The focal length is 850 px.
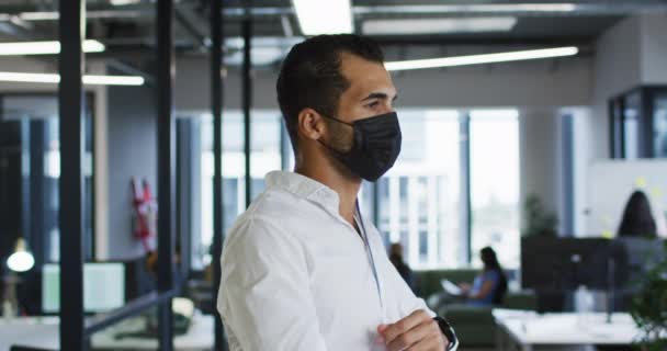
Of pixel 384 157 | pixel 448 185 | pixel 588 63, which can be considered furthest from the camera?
pixel 448 185

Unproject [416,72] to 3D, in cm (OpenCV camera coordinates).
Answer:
(116, -144, 1191)

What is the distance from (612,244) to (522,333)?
92 centimetres

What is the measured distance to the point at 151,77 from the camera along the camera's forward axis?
38.7 ft

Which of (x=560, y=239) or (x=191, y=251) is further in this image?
(x=191, y=251)

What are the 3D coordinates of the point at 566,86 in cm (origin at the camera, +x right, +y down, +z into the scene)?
(323, -124, 1175)

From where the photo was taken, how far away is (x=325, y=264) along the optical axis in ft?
4.19

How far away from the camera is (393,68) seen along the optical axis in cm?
792

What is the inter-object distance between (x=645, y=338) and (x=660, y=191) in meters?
5.20

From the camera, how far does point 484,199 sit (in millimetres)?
13508

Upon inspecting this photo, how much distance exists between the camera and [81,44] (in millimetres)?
3086

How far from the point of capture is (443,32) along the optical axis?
10.1 meters

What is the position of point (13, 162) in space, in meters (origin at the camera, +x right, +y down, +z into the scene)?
(-3.43, -0.14, 9.10)

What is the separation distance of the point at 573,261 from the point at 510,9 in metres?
1.95

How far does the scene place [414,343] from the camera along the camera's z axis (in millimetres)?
1283

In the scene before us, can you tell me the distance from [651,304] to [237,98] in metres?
9.13

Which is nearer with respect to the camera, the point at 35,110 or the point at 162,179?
the point at 162,179

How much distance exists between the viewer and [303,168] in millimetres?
1436

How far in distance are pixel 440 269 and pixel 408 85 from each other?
8.56ft

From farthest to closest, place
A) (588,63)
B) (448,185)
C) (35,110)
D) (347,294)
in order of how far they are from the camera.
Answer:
(448,185)
(588,63)
(35,110)
(347,294)

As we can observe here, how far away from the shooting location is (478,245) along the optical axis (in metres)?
13.5

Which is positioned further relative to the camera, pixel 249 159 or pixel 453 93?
pixel 453 93

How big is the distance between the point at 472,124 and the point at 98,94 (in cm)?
627
